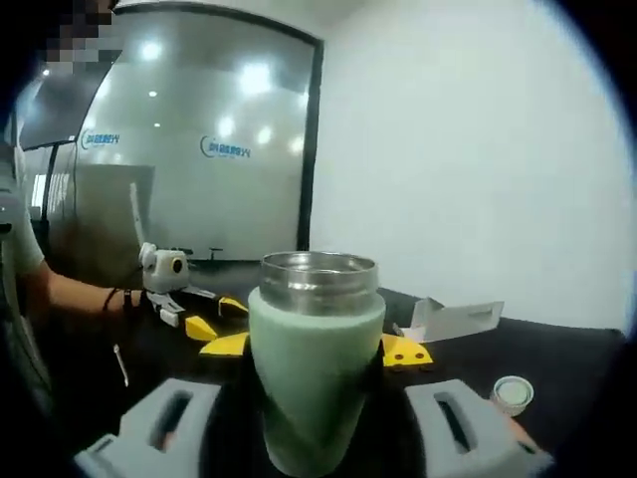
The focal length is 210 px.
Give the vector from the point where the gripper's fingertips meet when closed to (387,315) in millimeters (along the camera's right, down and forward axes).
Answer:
(151, 121, 313)

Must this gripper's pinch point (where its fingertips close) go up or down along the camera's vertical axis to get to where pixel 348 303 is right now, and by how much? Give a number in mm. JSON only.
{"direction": "up", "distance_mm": 32}

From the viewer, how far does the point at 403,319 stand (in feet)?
1.368

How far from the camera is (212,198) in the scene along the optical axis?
819 mm

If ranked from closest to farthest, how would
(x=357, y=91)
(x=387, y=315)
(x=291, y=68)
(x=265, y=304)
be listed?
(x=265, y=304)
(x=387, y=315)
(x=357, y=91)
(x=291, y=68)

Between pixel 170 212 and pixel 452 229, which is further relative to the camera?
pixel 170 212

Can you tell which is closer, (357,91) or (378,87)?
(378,87)

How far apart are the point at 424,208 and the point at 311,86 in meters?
1.008

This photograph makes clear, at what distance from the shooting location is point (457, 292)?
1.579 ft

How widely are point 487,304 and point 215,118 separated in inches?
45.27

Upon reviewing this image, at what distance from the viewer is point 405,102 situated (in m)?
0.603

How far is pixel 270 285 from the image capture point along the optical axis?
78mm

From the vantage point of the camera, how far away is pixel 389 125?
2.200ft

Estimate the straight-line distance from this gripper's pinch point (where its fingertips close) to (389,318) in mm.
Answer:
353

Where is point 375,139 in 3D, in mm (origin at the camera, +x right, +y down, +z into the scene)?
(228, -380, 729)

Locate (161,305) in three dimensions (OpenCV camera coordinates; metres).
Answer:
(-0.226, 0.098, 0.235)

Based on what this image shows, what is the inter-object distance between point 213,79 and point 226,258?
2.932 ft

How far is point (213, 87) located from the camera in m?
0.732

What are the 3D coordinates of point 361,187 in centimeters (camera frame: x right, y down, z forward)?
(17.6, -19.6, 79.1)

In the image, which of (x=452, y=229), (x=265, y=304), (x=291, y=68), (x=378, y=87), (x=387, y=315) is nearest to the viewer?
(x=265, y=304)

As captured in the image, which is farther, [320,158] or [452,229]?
[320,158]

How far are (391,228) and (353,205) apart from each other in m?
0.204

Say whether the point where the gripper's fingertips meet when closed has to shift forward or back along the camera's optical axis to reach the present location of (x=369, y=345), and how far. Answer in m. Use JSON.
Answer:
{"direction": "back", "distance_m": 0.053}

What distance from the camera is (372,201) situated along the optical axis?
0.750 m

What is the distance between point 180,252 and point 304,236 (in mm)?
782

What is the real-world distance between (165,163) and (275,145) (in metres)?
0.533

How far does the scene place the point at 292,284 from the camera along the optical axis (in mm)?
72
